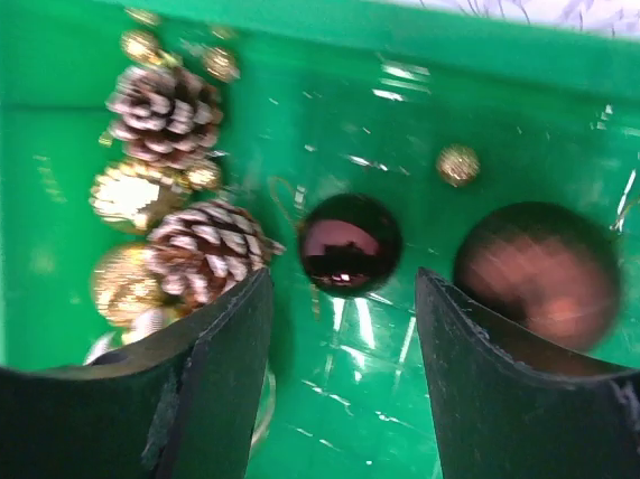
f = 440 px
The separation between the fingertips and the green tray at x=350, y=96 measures 0.067 m.
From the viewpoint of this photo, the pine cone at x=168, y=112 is 0.153 m away.
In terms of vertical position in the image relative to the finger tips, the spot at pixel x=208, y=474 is further down.
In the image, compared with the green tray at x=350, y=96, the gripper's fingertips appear lower.
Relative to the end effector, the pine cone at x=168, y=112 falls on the left.
